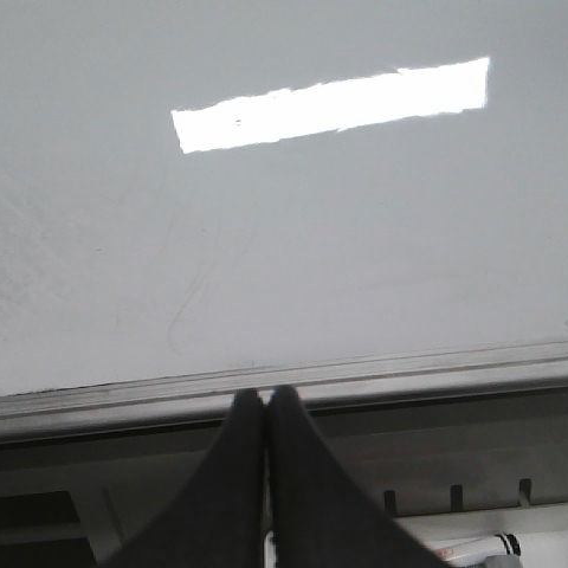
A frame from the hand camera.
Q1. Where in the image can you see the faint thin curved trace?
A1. (179, 312)

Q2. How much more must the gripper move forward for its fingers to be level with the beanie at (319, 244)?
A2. Can't see any beanie.

